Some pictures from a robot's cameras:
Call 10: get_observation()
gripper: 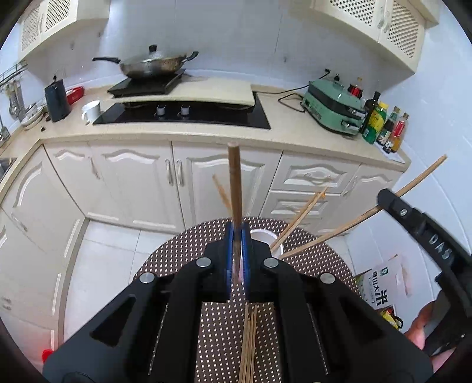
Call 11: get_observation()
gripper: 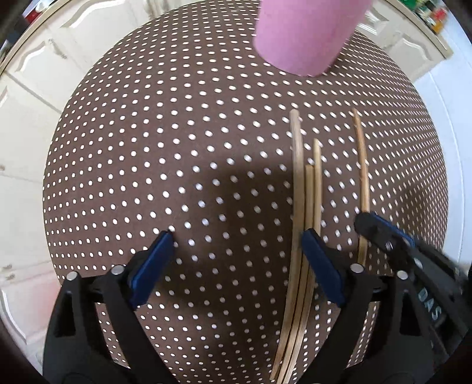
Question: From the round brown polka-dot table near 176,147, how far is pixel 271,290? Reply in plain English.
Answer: Just about 12.4 centimeters.

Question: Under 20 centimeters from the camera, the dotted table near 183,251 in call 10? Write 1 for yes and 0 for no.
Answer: 0

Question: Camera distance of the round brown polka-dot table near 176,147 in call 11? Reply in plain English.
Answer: The round brown polka-dot table near 176,147 in call 11 sits about 12.2 centimeters away.

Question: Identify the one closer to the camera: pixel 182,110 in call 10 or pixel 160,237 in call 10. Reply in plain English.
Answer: It's pixel 182,110 in call 10.

